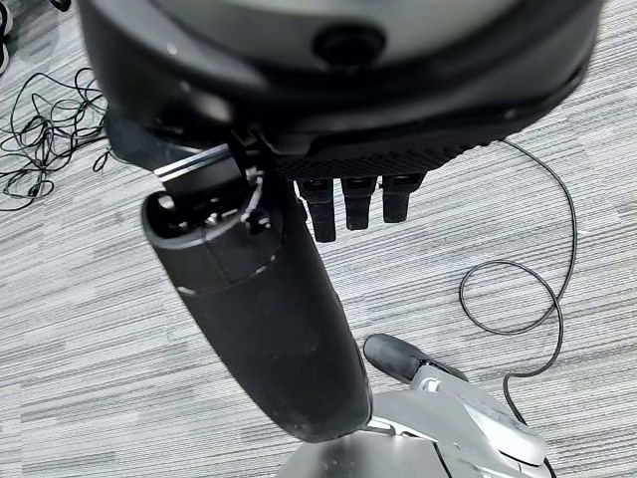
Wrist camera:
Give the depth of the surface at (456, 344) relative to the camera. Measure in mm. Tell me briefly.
Maybe 601 mm.

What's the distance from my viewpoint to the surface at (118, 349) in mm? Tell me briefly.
Roughly 798 mm.

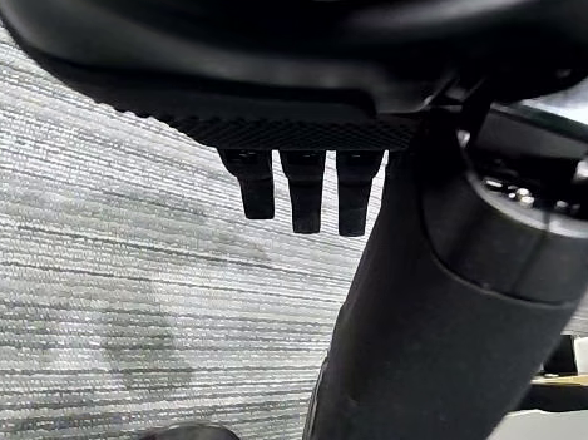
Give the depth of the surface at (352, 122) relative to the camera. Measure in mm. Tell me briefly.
Maybe 66 mm.

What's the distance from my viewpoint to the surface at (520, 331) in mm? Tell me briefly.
Roughly 57 mm.

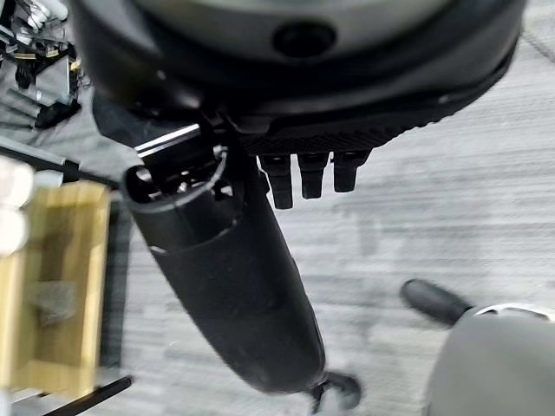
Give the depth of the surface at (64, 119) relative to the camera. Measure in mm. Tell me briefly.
Maybe 1025 mm.

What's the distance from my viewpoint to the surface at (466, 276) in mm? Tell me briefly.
Roughly 536 mm.

